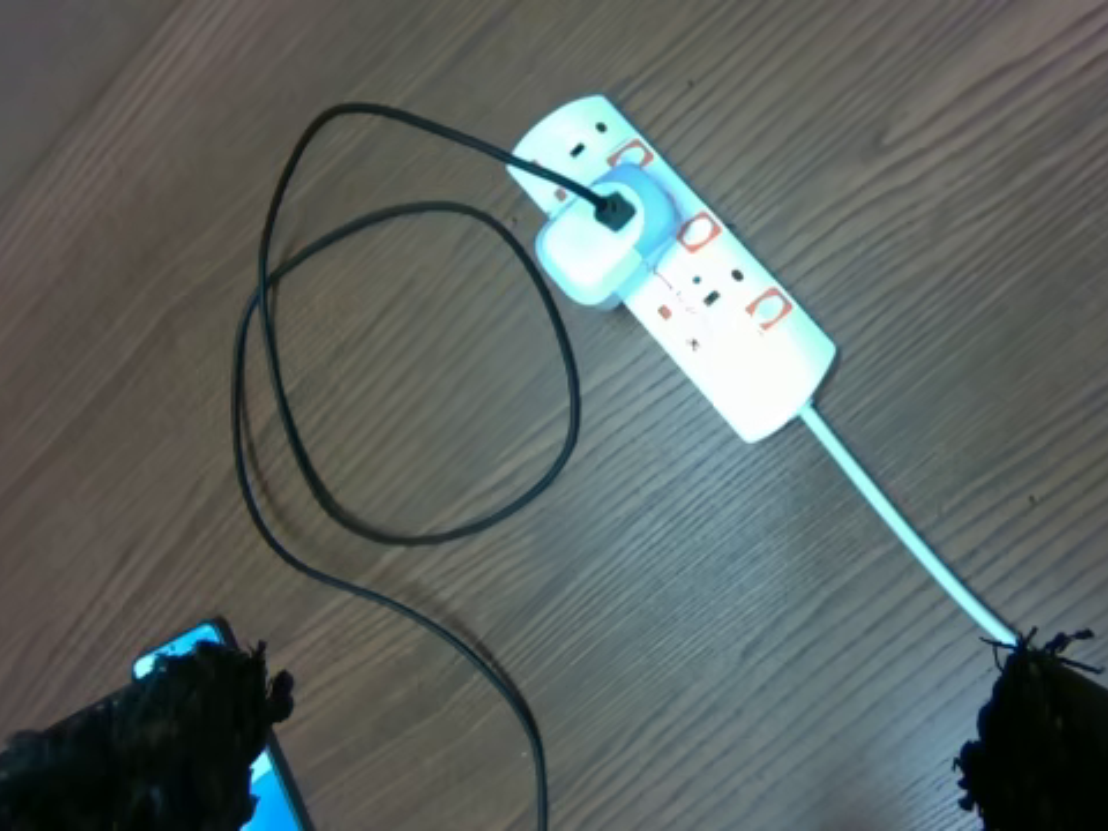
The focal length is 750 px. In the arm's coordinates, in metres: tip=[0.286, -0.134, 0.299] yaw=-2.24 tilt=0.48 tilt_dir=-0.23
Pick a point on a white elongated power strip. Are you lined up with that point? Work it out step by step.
White elongated power strip: at (749, 347)
Where the gripper would land: (761, 478)
Offset right in the picture ≈ -0.005 m
Offset up in the picture ≈ 0.067 m
Picture right, in the arm's axes = (cos(yaw), sin(yaw)) = (cos(-2.24), sin(-2.24)) = (-0.620, -0.784)
Picture up, in the arm's axes = (-sin(yaw), cos(yaw)) = (0.784, -0.620)
Move = offset right * picture right + offset up * picture up = -0.005 * (-0.620, -0.784) + 0.067 * (0.784, -0.620) = (0.056, -0.038) m
New position = tip + move = (0.286, -0.134) + (0.056, -0.038) = (0.342, -0.172) m
Length of the move = sqrt(0.056^2 + (-0.038)^2) = 0.068 m
Lined up (within 0.02 m)? 0.068 >= 0.02, so no
